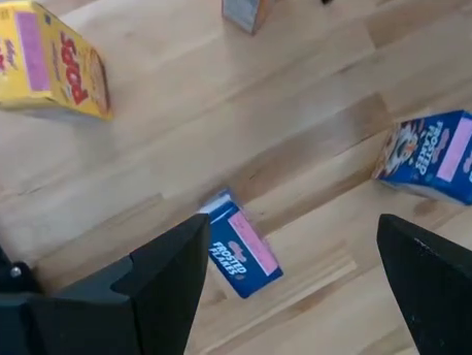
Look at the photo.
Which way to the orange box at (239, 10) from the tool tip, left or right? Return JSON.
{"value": "left"}
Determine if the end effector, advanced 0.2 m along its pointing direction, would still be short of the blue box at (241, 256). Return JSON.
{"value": false}
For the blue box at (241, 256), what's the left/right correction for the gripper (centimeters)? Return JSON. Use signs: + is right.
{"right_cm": -3.1}
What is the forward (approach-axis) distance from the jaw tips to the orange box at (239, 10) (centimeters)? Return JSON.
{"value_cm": 26.9}
